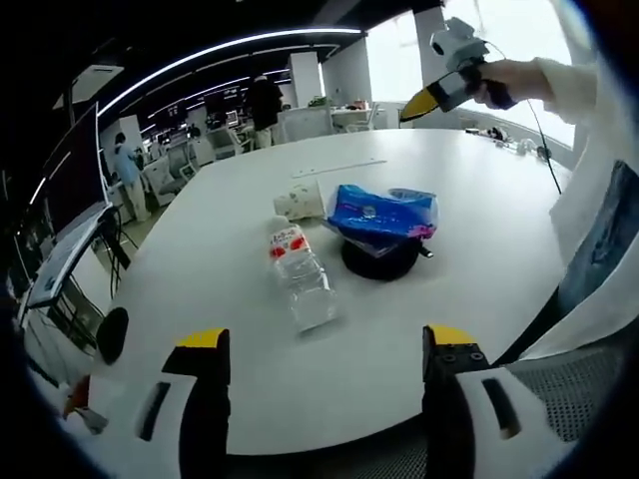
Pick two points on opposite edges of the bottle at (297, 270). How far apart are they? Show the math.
Physical size ≈ 4.7 cm
Endpoints: (277, 279), (319, 262)
Size in the image = √((319 − 277)² + (279 − 262)²) = 45 px
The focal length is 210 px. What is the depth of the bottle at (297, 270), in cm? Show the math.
Distance = focal length × physical size / size in the image = 210 × 4.7 / 45 = 21.9 cm
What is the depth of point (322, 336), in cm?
19.8
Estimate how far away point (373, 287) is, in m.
0.241
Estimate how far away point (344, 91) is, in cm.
459.4
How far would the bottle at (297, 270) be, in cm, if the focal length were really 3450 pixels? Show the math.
Distance = focal length × physical size / size in the image = 3450 × 4.7 / 45 = 360.3 cm
